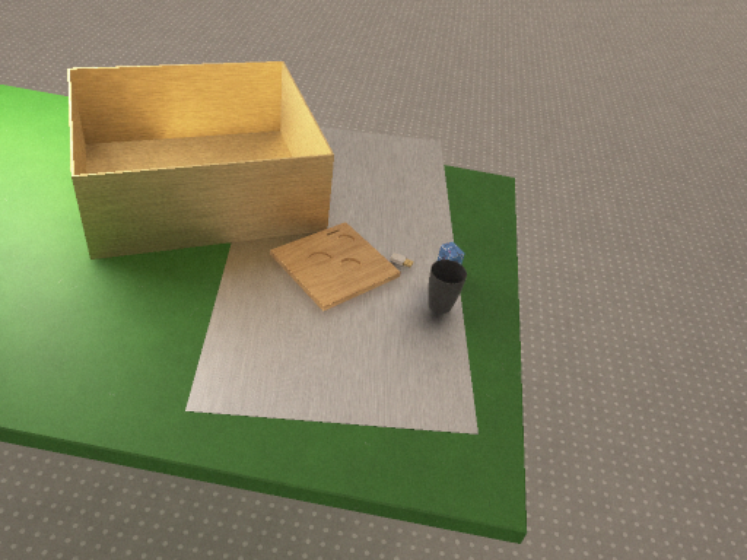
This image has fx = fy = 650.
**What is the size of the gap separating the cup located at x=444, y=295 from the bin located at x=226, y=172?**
19.9 cm

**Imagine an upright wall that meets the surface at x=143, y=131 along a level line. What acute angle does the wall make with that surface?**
1 deg

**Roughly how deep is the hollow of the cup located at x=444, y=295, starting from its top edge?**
6.2 cm

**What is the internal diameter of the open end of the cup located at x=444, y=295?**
4.7 cm

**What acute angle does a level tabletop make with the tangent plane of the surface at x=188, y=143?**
2 deg

